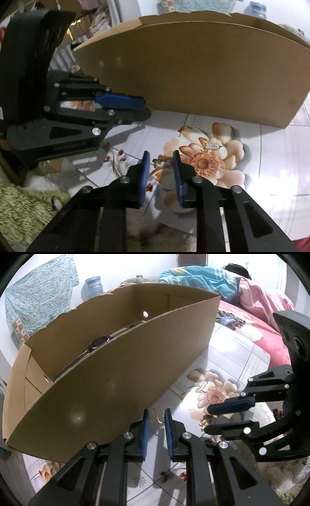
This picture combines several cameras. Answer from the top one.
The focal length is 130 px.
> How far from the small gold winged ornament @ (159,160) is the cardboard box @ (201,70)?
0.100 m.
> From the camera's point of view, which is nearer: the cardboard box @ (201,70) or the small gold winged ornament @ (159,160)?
The cardboard box.
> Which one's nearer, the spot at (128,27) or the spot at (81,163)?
The spot at (81,163).
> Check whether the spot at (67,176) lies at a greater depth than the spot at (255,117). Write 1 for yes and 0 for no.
1
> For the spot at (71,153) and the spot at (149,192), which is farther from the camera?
The spot at (149,192).
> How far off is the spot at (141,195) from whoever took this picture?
0.068 m.
